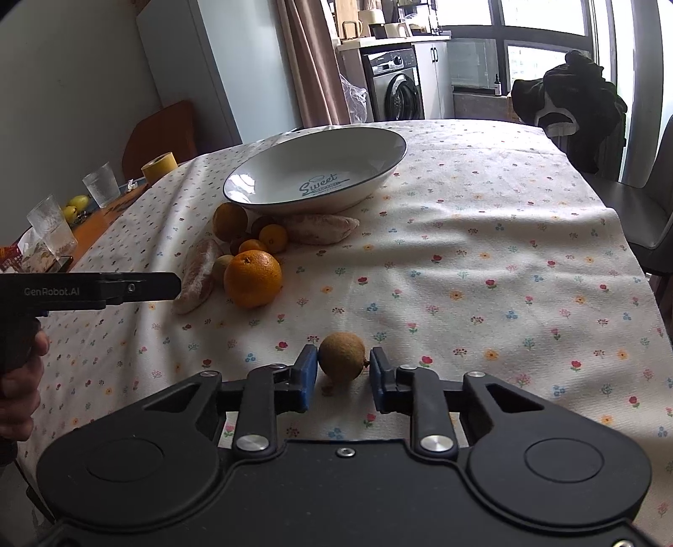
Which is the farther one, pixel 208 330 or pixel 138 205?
pixel 138 205

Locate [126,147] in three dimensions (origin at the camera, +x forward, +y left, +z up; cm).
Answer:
(109.4, 100.7, 59.9)

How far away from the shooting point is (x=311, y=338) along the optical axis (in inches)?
7.63

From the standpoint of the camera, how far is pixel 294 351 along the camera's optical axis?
189 mm

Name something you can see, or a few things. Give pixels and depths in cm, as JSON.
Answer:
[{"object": "small brown round fruit", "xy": [342, 357], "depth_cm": 13.9}, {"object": "white bowl", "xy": [253, 181], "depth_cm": 35.9}]

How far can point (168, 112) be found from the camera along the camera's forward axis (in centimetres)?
103.7

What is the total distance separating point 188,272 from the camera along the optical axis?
0.256 meters

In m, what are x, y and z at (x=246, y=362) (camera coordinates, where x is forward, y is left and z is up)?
(0.185, 0.062, -0.053)

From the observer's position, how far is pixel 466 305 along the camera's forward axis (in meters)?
0.187

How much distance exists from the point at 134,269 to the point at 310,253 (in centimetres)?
23.4

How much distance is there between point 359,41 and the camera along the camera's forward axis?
1.333 metres

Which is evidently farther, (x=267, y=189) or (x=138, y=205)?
(x=138, y=205)

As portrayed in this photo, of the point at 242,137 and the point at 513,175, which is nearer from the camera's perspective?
the point at 513,175

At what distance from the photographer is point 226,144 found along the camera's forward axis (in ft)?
3.555

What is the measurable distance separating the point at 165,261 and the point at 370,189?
0.745 feet

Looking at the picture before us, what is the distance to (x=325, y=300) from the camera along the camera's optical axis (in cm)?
21.7

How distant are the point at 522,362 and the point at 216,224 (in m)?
0.281

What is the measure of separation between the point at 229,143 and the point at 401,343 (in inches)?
45.22
